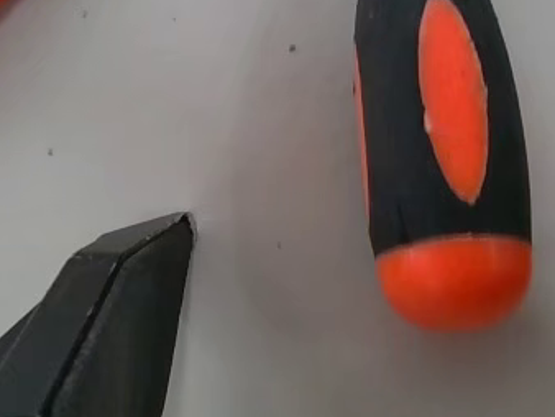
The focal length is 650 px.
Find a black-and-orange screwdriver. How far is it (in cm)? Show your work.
Pixel: (444, 140)
Edges: (356, 76), (508, 60)
Apparent size = √((508 - 356)² + (76 - 60)²) = 153 px
Real size ≈ 2.3 cm
Distance = focal length · real size / apparent size = 650 · 2.3 / 153 = 9.8 cm
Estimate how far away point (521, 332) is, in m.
0.099
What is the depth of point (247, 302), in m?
0.100
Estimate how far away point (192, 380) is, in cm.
9.6
